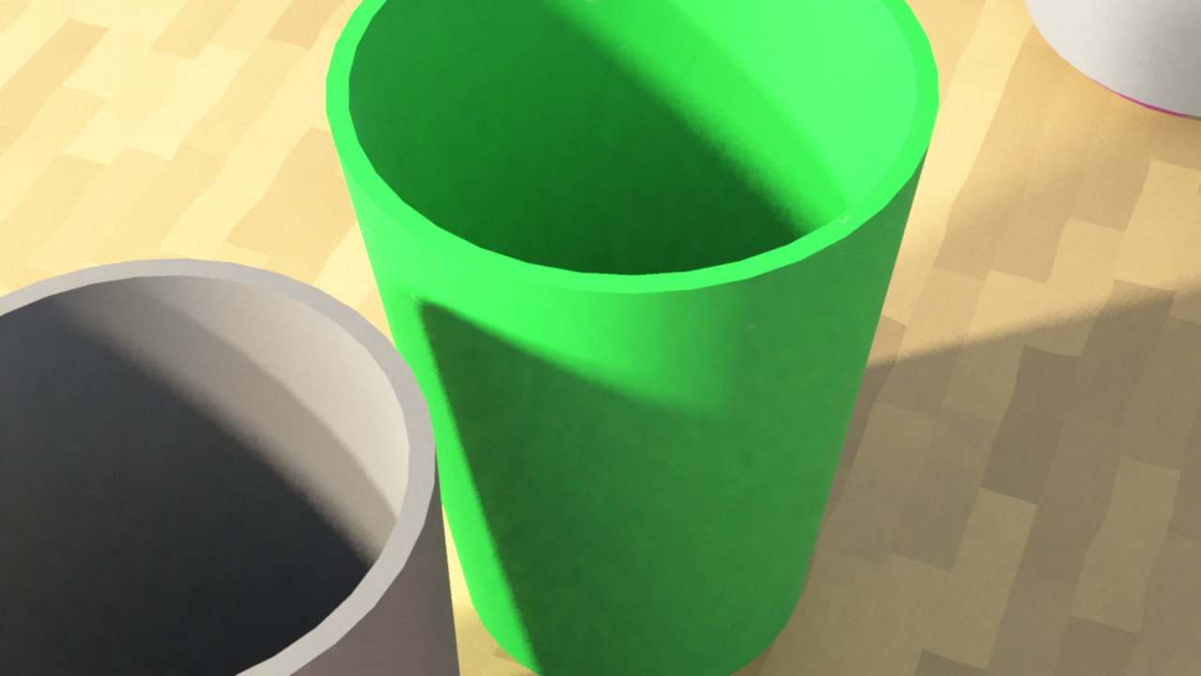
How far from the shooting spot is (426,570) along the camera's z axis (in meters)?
0.247

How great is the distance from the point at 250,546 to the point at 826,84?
106 mm

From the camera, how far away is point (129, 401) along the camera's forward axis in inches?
11.21

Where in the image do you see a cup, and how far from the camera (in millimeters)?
(640, 393), 281 millimeters

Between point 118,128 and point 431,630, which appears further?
point 118,128

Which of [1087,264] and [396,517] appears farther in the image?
[1087,264]

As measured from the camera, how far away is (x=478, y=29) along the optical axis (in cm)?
32.2

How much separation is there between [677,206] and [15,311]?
120 mm

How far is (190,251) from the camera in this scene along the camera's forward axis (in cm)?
41.9

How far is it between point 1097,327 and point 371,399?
0.180m

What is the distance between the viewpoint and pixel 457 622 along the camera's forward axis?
0.359 meters

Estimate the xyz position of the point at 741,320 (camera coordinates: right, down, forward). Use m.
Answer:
(0.017, -0.002, 0.272)

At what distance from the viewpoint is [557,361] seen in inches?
10.93

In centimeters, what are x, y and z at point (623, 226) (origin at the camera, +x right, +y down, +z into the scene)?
(0.4, -1.8, 35.5)

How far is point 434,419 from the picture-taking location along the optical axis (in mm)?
310

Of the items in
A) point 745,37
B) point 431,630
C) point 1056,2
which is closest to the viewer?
point 431,630

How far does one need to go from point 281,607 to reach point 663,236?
8.7cm

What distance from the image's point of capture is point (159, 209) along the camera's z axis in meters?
0.427
